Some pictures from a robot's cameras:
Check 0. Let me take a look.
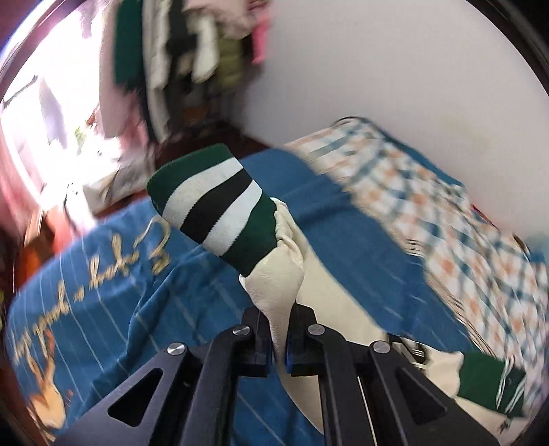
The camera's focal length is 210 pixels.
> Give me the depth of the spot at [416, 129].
around 741 millimeters
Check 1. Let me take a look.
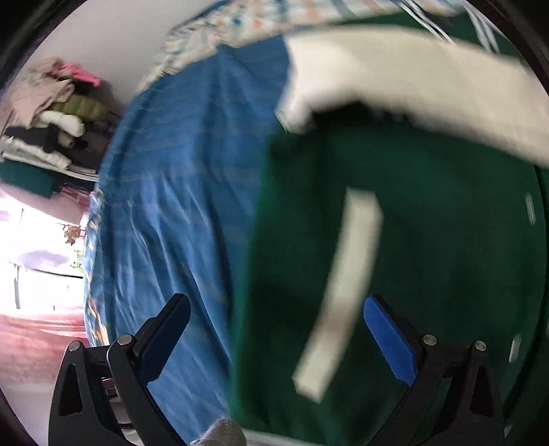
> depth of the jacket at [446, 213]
around 131 millimeters
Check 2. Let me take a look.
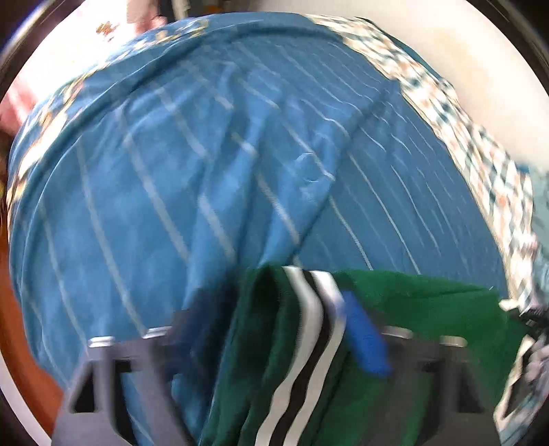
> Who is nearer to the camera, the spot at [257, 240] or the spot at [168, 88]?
the spot at [257, 240]
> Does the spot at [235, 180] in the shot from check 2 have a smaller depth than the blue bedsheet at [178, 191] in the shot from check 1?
yes
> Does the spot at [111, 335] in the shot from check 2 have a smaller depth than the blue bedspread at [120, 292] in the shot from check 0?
yes
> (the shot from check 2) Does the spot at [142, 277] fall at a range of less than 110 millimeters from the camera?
no
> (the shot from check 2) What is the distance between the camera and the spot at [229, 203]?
around 190 millimeters
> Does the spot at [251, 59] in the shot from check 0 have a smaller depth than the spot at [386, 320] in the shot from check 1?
no
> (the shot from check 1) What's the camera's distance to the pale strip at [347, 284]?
around 156 millimeters
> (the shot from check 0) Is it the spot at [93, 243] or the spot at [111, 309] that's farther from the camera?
the spot at [93, 243]
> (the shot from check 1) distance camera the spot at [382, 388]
around 121 millimeters
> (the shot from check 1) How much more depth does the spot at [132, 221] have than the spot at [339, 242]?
around 150 millimeters
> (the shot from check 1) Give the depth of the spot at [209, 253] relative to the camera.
around 225 millimeters
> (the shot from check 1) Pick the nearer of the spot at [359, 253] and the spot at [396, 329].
the spot at [396, 329]
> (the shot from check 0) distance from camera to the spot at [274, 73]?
around 1056 millimeters
